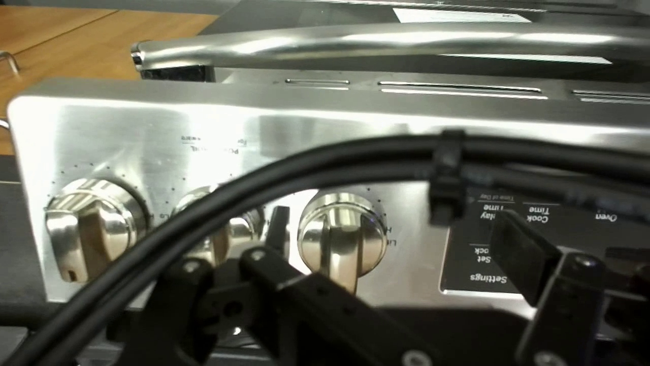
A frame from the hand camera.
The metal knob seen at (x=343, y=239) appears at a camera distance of 7.5 in.
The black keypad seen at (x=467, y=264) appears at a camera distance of 8.9 in.
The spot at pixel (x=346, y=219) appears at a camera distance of 7.7 in.
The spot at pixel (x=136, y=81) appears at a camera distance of 8.5 in.
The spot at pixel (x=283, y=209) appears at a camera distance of 6.0 in.
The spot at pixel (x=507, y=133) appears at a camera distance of 7.7 in.
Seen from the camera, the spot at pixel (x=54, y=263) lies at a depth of 9.3 in.
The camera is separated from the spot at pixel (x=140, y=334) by 3.3 in.
